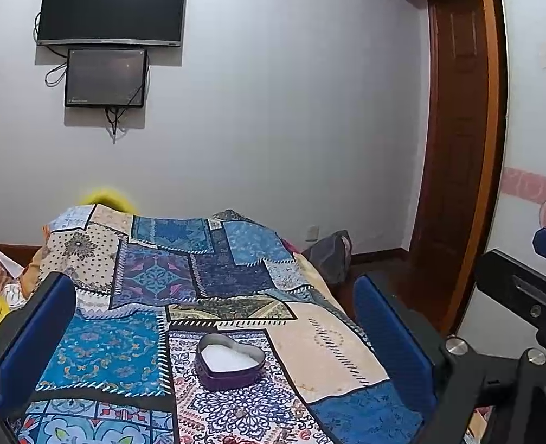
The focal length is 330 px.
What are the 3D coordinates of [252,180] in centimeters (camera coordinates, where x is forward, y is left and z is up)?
(183.6, 11.0, 22.9)

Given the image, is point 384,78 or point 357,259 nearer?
point 384,78

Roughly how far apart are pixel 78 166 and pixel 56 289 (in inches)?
64.86

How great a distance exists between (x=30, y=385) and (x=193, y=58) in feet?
5.618

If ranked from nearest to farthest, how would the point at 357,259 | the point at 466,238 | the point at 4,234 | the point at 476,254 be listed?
the point at 476,254 < the point at 4,234 < the point at 466,238 < the point at 357,259

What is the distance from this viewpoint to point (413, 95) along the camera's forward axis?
2.123m

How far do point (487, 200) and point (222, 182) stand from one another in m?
1.309

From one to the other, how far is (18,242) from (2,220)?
15.4 cm

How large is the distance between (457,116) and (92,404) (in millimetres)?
2284

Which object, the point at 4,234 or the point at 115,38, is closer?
the point at 115,38

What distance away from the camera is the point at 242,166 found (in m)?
1.788

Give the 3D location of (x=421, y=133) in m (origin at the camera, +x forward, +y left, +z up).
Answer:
(2.194, -1.098, 0.597)

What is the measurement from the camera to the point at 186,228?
3.626 feet

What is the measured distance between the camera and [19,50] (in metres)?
1.129

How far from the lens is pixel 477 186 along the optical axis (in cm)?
177.0

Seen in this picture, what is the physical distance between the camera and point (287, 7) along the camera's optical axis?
160.3 cm

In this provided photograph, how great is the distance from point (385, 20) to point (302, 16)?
663mm

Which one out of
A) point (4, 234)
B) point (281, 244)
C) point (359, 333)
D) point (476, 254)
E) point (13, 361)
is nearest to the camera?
point (13, 361)

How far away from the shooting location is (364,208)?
222.0 centimetres

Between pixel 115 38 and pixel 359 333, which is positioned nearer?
pixel 359 333

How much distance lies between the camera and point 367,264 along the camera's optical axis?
2328mm

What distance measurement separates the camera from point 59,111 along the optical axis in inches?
52.11

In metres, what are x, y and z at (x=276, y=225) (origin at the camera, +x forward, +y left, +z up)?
(1.983, -0.020, -0.021)
